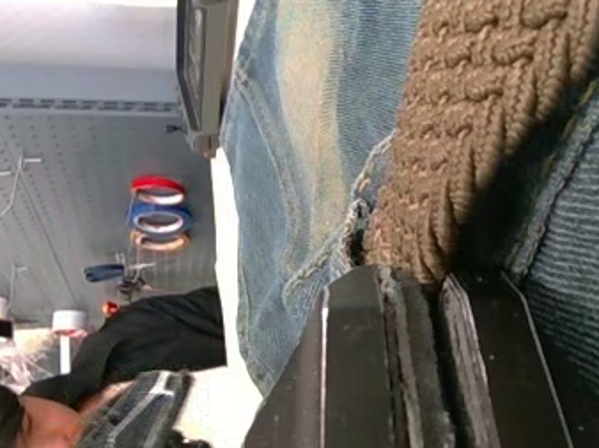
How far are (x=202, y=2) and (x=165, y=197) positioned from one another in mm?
571

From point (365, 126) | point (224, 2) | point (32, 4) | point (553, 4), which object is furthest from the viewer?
point (32, 4)

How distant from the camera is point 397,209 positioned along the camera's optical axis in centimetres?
9.5

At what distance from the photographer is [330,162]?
233 millimetres

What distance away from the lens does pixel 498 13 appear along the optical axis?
79mm

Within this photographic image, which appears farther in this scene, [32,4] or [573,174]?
[32,4]

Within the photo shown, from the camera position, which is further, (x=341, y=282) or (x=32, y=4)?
(x=32, y=4)

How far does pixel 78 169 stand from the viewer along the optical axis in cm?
104.7

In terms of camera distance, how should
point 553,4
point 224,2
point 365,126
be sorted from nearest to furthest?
point 553,4
point 365,126
point 224,2

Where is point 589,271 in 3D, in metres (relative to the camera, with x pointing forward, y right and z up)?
(0.081, 0.035, -0.006)

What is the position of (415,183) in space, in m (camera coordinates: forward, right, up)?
(0.092, 0.016, 0.005)

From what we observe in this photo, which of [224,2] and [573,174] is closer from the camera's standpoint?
[573,174]

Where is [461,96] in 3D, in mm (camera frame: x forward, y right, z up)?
(85, 20, 16)

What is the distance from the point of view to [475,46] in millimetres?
83

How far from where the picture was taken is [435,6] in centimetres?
9.0

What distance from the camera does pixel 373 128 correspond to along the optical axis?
195 millimetres

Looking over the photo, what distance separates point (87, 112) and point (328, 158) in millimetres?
782

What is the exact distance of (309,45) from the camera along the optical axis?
0.254 m

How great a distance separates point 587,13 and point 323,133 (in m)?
0.171

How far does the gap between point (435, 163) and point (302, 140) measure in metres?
0.184

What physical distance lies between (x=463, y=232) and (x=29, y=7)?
0.898m

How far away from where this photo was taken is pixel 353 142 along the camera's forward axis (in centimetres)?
20.9
